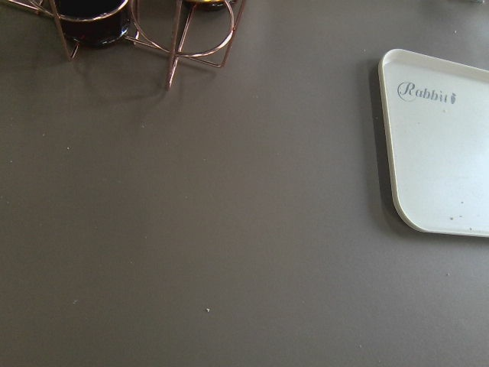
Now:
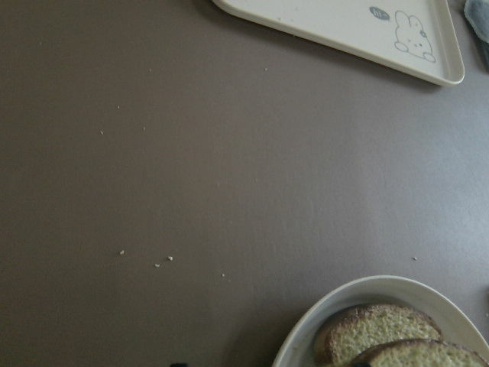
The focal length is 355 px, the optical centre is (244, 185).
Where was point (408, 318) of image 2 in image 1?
out of view
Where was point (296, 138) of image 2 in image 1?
[478, 337]
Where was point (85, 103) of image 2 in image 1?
[339, 349]
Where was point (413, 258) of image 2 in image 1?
out of view
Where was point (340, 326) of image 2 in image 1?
out of view
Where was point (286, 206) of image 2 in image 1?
out of view
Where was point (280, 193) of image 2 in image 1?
out of view
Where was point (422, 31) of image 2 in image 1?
out of view
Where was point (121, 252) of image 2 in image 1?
out of view
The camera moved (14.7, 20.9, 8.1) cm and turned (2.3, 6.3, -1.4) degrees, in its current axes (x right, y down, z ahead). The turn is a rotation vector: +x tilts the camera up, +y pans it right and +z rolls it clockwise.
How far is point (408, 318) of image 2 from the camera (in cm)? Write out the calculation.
In image 1: out of view, so can't triangulate
Depth ≈ 24.4 cm
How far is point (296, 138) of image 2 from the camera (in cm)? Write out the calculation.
In image 1: (478, 337)
Lens distortion: small
Without the rotation = (478, 337) rotated by (-2.3, -6.3, 1.4) degrees = (425, 349)
Disparity in y = 349 − 138 = 211 px
Pixels from centre = 349 − 185 = 164 px
Depth = (focal length × move down − pixels from centre × move ahead) ÷ disparity = (355 × 20.9 − 164 × 8.1) ÷ 211 = (7419.5 − 1328.4) ÷ 211 = 6091.1 ÷ 211 = 28.9 cm
